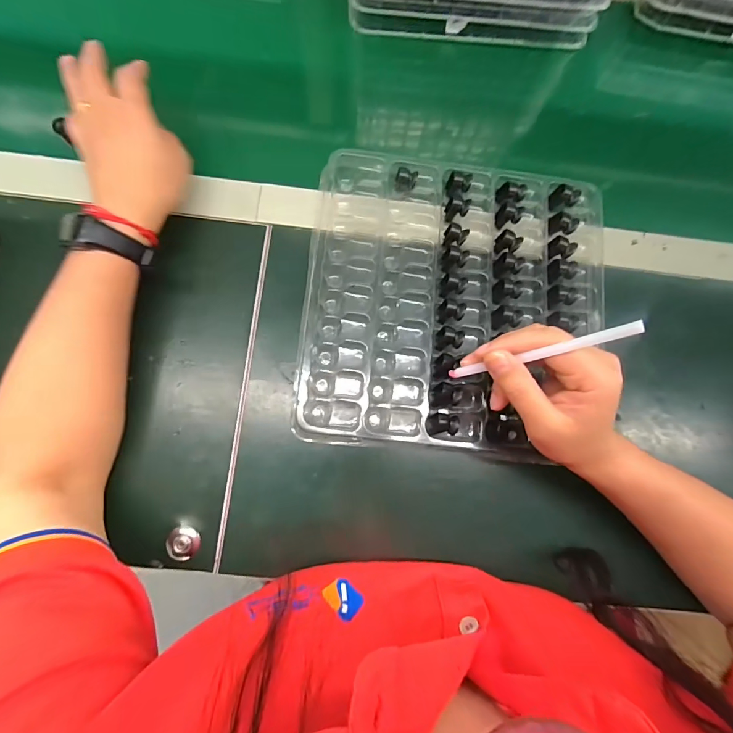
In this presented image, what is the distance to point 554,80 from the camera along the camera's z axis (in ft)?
1.576

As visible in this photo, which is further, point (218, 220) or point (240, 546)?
point (218, 220)

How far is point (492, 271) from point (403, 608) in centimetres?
27.7

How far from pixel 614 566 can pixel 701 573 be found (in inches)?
2.21

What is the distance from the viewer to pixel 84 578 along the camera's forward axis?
0.658 ft

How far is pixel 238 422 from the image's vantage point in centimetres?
31.7

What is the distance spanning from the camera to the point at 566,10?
1.300 feet

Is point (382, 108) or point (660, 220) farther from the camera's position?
point (660, 220)

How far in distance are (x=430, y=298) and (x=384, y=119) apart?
1.144 ft

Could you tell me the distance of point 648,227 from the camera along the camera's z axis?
0.804m

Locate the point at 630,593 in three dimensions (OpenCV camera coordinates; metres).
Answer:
(0.216, 0.185, 0.307)

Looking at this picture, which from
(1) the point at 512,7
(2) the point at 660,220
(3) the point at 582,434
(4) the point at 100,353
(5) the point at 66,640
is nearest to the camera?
(5) the point at 66,640

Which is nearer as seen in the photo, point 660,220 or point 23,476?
point 23,476

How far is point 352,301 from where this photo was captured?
0.322 metres

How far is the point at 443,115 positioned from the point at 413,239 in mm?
299

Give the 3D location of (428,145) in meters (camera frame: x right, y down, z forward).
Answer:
(0.093, -0.333, 0.566)

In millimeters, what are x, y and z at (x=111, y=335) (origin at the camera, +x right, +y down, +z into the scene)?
(-196, -23, 289)

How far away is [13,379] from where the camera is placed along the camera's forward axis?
0.252 m

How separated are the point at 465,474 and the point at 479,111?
0.478m

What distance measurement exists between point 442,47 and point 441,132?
0.384ft

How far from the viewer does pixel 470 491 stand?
317 mm

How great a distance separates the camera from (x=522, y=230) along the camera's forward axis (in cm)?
35.5

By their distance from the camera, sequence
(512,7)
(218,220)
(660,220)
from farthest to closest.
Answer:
1. (660,220)
2. (512,7)
3. (218,220)
